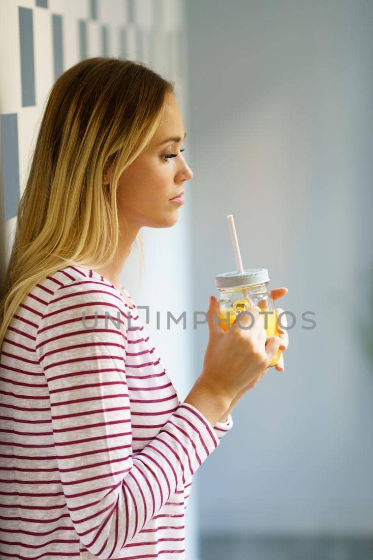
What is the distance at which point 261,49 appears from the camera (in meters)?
3.41

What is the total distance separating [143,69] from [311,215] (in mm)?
2362

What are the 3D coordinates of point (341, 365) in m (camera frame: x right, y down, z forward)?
(0.65, 0.36, 3.46)

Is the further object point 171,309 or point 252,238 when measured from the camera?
point 252,238

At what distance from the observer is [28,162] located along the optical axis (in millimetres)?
1339

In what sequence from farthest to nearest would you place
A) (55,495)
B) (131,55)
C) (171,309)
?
(171,309) → (131,55) → (55,495)

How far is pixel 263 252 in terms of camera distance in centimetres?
349

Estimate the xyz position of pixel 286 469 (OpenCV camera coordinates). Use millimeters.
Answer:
(429, 809, 3534)

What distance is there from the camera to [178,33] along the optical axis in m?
3.20

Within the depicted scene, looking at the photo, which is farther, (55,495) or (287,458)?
(287,458)

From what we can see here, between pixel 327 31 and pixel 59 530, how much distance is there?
2.78 metres

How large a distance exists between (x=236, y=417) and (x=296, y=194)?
3.19 feet

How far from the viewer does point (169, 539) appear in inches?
42.4

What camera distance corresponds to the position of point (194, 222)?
3.53 meters

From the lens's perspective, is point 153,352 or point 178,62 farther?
point 178,62

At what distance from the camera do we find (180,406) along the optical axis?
3.41ft

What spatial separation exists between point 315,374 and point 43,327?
263 centimetres

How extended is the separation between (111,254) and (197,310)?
244cm

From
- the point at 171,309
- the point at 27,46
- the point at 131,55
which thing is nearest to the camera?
the point at 27,46

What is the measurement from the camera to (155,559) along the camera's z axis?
3.43 feet

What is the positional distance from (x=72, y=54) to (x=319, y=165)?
1.92m

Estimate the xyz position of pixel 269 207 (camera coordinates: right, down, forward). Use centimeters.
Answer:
(34, -30, 347)

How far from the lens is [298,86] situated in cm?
341
